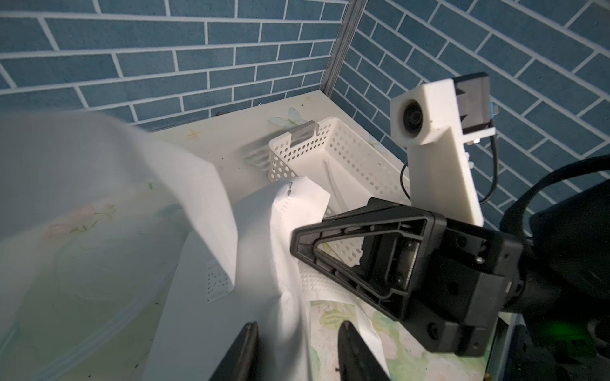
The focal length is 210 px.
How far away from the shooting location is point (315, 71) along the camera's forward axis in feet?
2.271

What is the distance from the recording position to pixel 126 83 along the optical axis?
371 mm

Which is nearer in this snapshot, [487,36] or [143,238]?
[143,238]

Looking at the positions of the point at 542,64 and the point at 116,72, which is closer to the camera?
the point at 116,72

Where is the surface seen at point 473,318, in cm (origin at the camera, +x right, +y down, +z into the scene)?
(9.2, 5.6, 11.1)

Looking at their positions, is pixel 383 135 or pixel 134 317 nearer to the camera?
pixel 134 317

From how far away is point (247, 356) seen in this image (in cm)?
7.1

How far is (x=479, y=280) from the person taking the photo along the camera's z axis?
0.108m

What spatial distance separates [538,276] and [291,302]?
17.1cm

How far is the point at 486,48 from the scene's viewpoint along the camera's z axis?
0.468 m

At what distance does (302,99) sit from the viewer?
2.163 feet

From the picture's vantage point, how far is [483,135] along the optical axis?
0.125 meters

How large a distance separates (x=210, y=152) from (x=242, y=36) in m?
0.241

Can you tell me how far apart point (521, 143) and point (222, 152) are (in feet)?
2.209

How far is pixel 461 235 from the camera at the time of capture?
0.120 meters

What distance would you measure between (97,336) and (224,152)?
13.05 inches

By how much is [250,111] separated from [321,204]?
47.9 cm

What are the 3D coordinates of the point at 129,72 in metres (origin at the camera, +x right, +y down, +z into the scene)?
(-0.287, -0.211, 0.364)

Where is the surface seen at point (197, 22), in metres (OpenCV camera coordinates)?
(-0.179, -0.304, 0.380)

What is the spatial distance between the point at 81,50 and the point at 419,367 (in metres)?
0.684

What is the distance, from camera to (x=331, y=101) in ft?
2.339

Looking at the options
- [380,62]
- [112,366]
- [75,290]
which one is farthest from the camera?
[380,62]

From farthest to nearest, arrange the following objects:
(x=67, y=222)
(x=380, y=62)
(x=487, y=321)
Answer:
(x=380, y=62)
(x=67, y=222)
(x=487, y=321)
